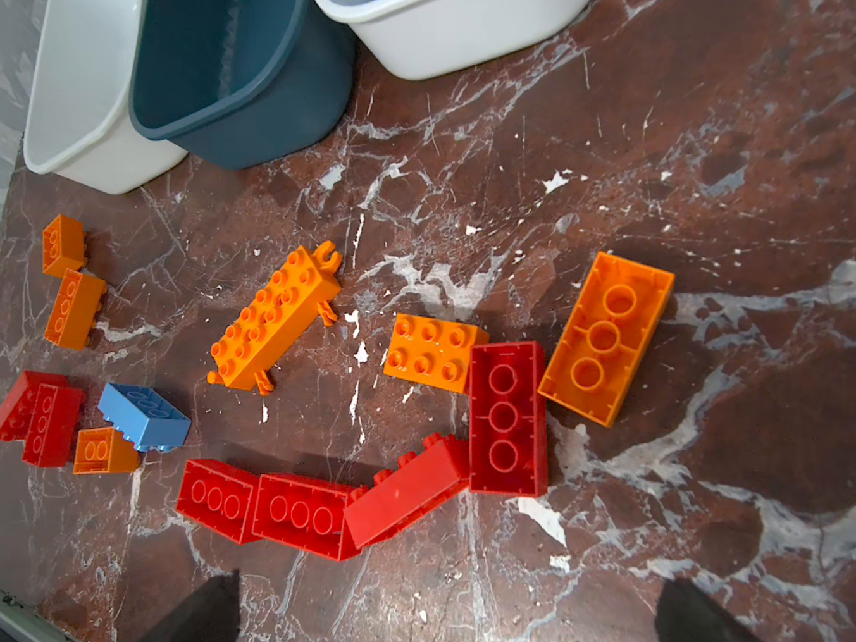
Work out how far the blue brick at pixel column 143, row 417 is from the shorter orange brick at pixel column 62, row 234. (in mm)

Around 253 mm, point to point.

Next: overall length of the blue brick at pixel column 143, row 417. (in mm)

Roughly 69 mm.

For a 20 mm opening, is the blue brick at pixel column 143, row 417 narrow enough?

No

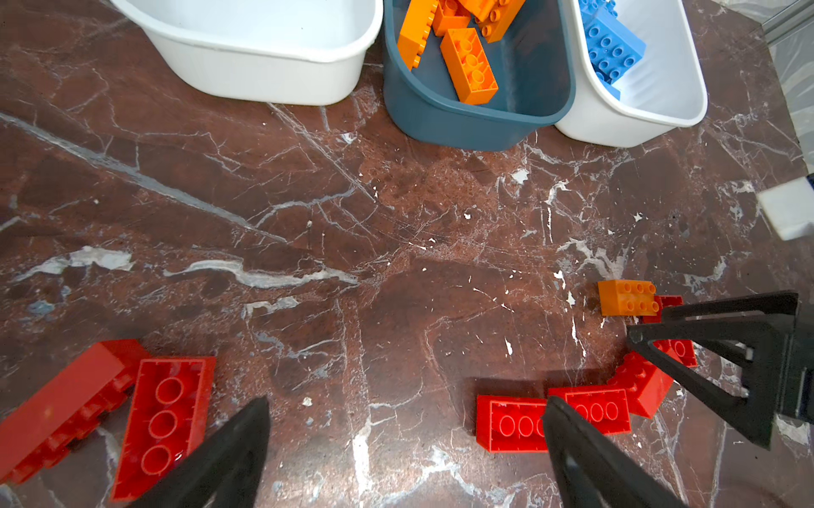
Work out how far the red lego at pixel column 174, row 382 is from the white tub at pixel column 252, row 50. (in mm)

Around 186 mm, point to point.

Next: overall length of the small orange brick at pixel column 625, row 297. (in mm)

Roughly 54 mm.

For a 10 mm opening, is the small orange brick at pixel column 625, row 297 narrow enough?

No

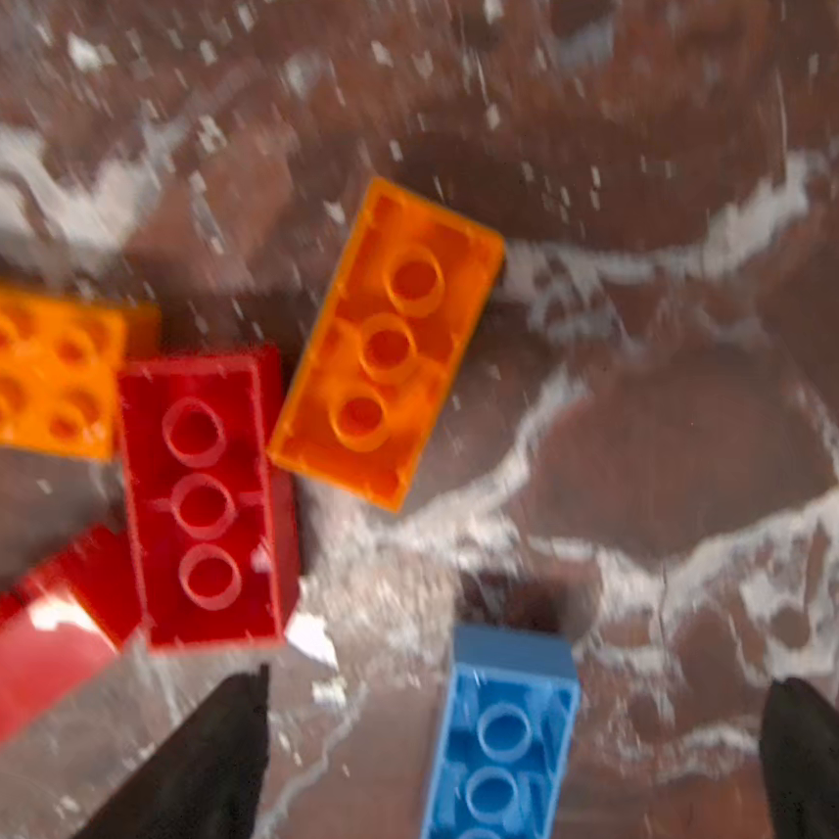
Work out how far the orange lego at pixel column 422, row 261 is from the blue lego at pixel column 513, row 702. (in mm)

Around 104 mm, point to point.

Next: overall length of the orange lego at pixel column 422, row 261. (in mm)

Roughly 64 mm.

